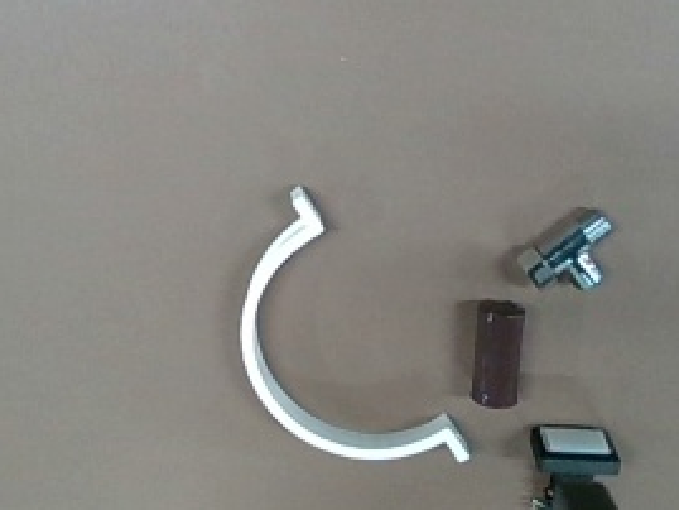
Question: From the camera, how far is point (x=677, y=486)?
Answer: 656 mm or so.

Question: Could you estimate how far point (x=533, y=374) is from the camera?
Answer: 634 mm, roughly.

Question: Where along the depth axis is point (x=119, y=488), counting from the camera?
Answer: Close to 653 mm.

Question: Point (x=430, y=493): less than 1000 mm from camera?
Answer: Yes.

Question: How much is the distance from point (x=119, y=488) to point (x=220, y=463)?
Answer: Looks like 69 mm.

Question: How far from the camera would you say point (x=220, y=463) is?
Answer: I'd estimate 648 mm.

Question: Distance between point (x=677, y=486) and point (x=384, y=46) please
Answer: 345 mm or so.

